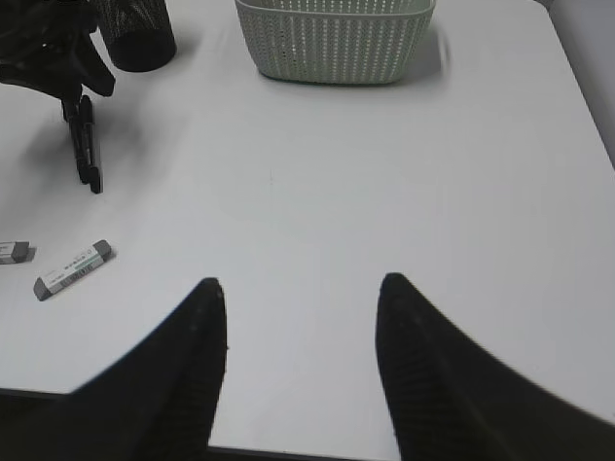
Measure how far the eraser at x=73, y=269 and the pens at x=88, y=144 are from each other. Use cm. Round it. 14
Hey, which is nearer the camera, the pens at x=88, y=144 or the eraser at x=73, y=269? eraser
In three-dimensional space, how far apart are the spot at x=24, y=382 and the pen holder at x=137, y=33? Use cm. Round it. 36
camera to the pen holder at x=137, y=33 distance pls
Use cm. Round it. 50
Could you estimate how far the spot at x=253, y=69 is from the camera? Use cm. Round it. 53
